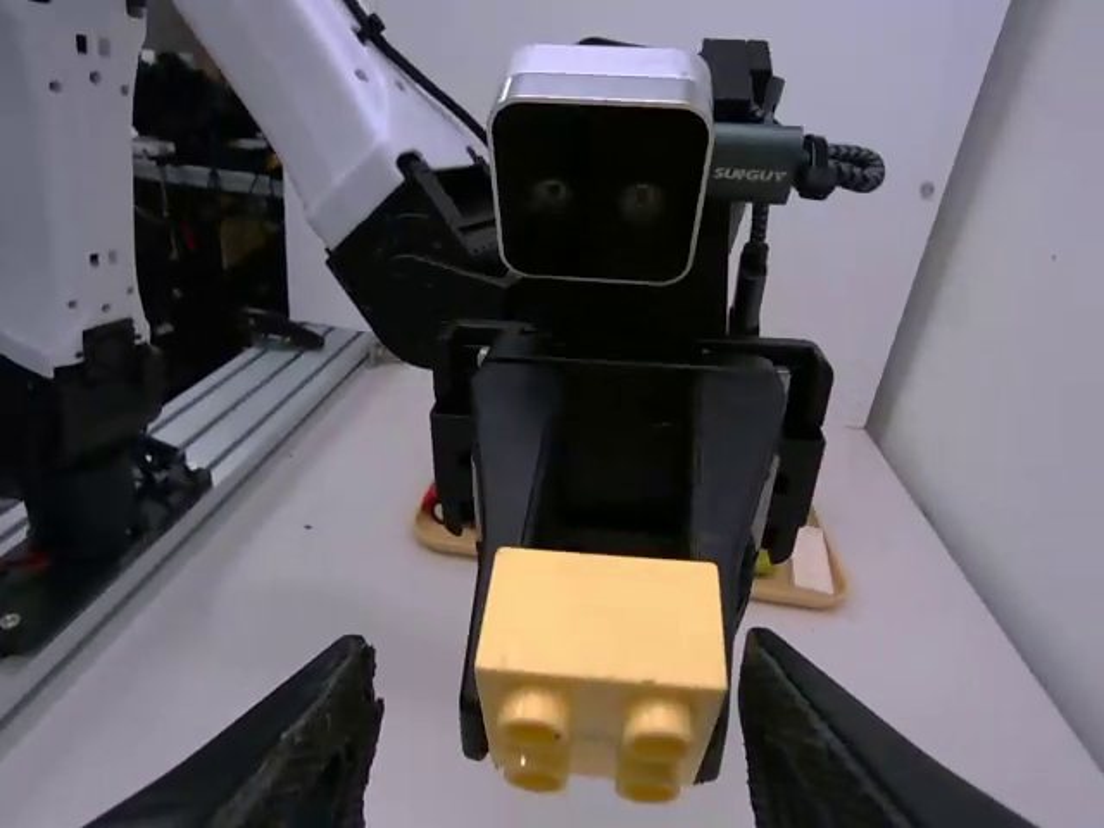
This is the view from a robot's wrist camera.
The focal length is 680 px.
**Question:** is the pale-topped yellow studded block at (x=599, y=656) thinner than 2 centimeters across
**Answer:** no

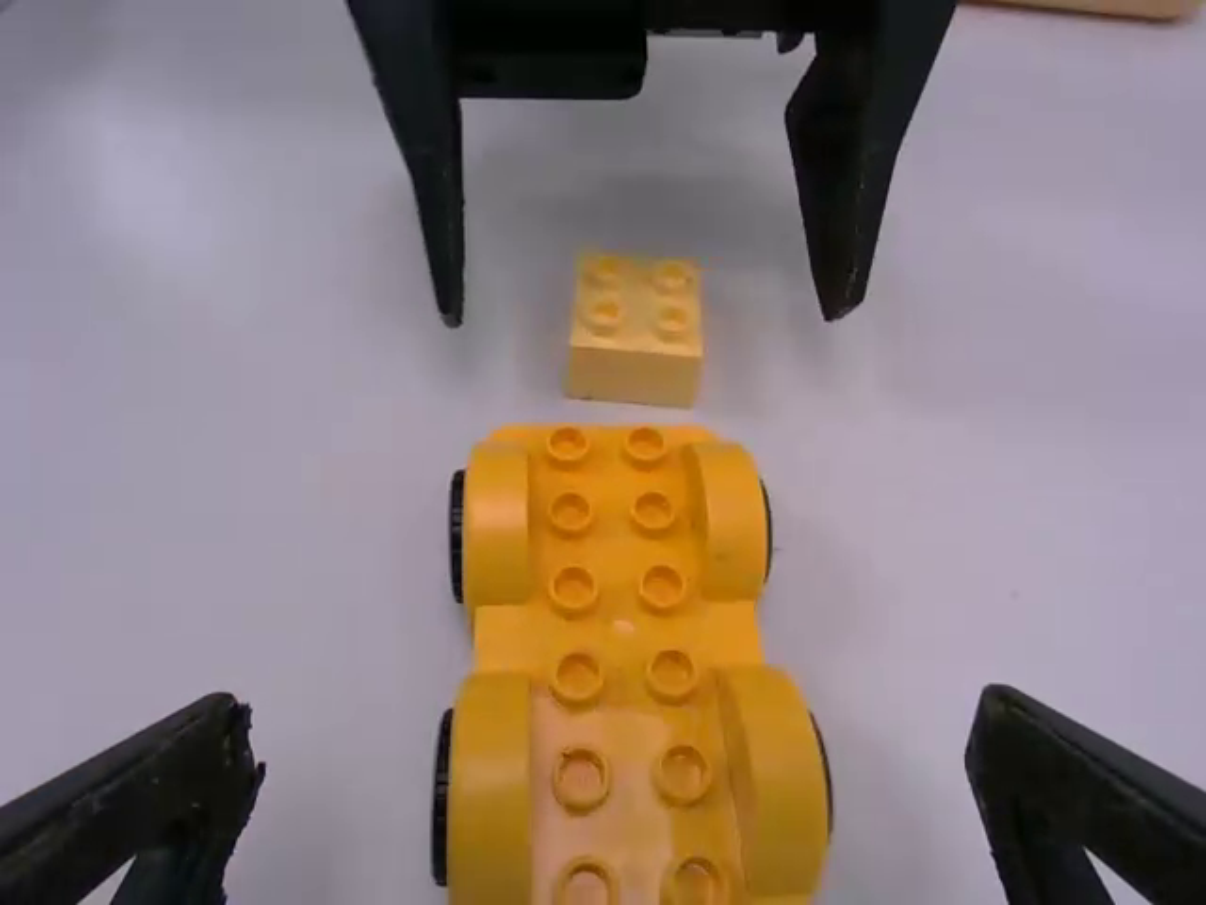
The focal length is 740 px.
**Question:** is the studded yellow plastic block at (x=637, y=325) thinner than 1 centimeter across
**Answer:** no

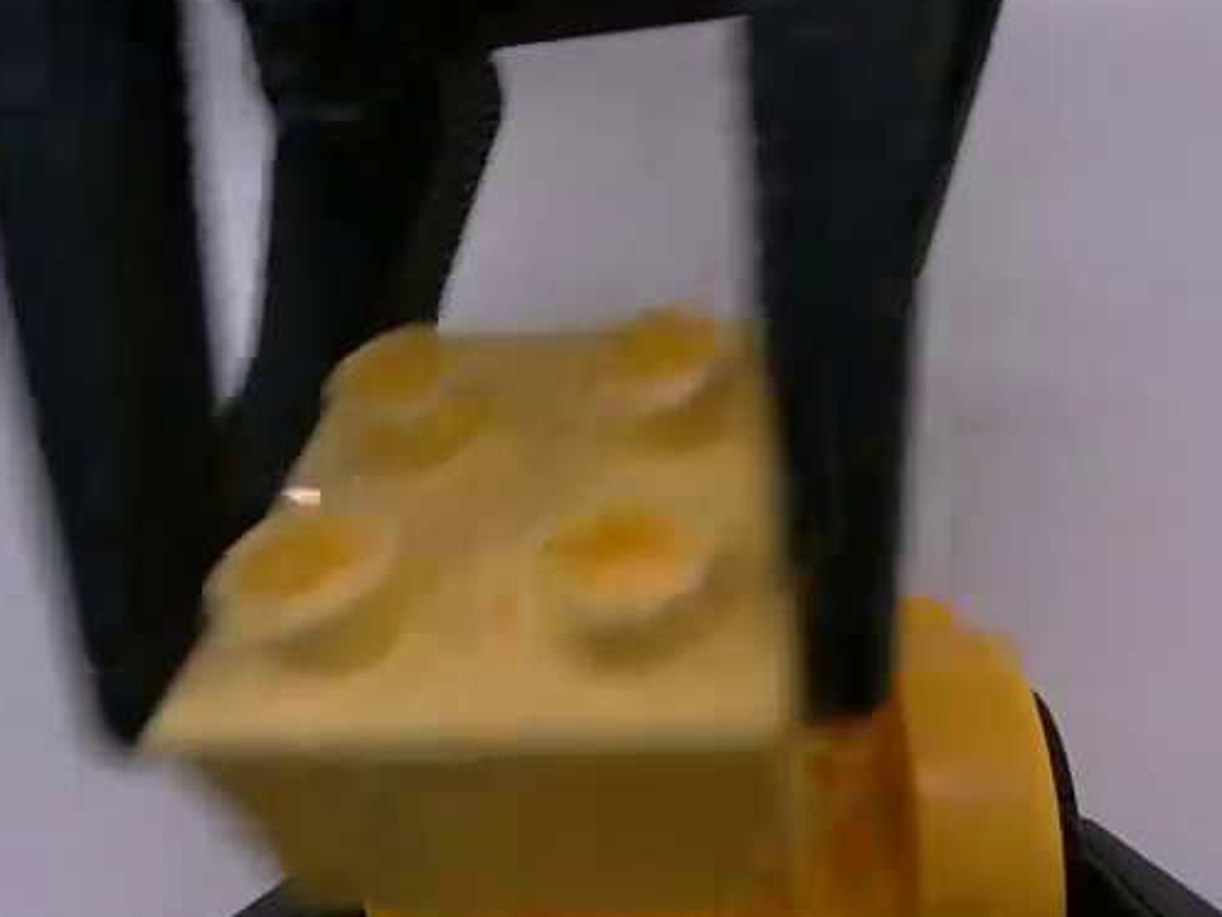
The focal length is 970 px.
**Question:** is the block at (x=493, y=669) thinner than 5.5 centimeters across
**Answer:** yes

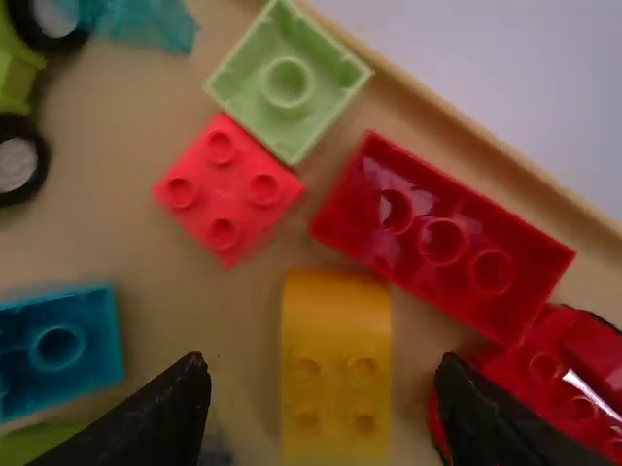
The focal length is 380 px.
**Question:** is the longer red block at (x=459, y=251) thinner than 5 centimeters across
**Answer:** yes

